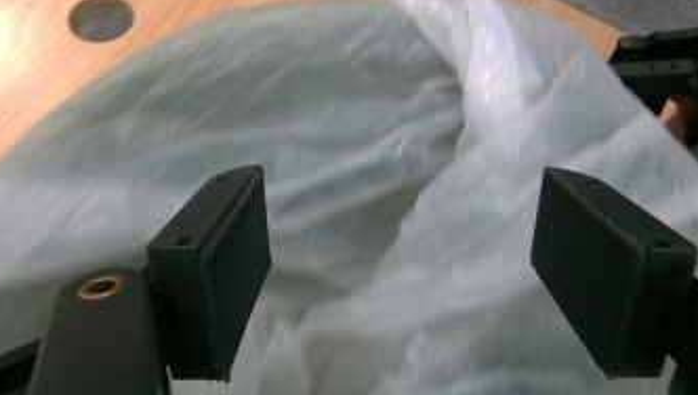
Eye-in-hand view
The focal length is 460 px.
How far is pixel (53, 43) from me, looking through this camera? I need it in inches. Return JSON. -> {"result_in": 14.7}
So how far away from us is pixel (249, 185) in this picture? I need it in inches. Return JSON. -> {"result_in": 4.0}
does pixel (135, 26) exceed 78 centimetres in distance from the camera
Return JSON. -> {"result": false}
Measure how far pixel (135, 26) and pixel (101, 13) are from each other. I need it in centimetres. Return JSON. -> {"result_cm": 3.2}
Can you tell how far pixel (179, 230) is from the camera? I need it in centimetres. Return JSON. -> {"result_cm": 8.1}
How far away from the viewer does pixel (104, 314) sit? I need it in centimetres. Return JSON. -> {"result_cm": 6.8}
